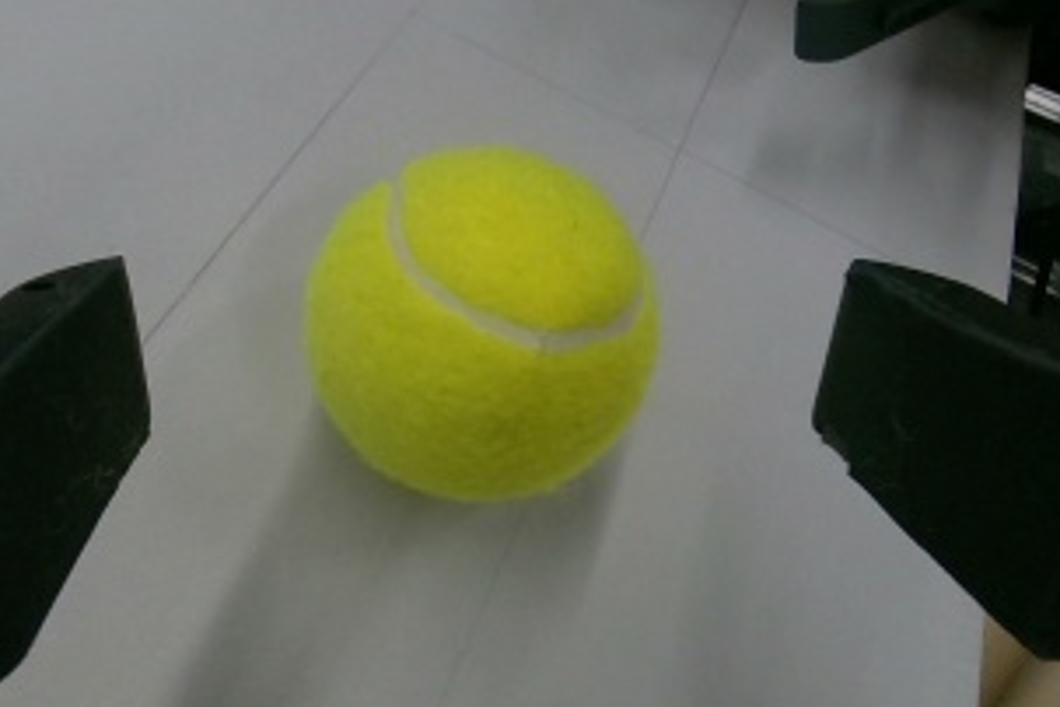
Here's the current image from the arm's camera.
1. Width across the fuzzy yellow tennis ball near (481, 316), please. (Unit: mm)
60 millimeters
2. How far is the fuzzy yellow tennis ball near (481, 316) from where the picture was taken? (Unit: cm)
11.7 centimeters
